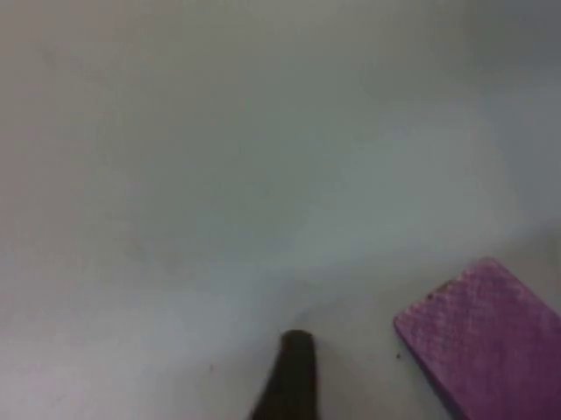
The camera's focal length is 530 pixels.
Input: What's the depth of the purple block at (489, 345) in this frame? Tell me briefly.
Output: The purple block at (489, 345) lies at roughly 0.113 meters from the camera.
